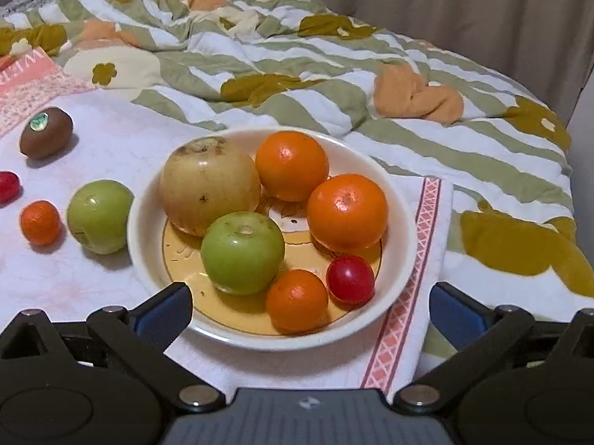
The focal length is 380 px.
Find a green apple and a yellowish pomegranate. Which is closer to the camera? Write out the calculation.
Green apple: at (243, 253), depth ≈ 21.1 cm
Yellowish pomegranate: at (210, 185), depth ≈ 23.5 cm
Depths: 21.1 < 23.5
Answer: green apple
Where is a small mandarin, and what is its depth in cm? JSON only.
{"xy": [296, 301], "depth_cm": 20.7}
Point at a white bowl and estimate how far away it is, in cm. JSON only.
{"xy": [396, 210], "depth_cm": 27.4}
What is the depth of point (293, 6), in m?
1.125
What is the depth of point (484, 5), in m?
1.070
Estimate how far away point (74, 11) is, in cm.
95.4
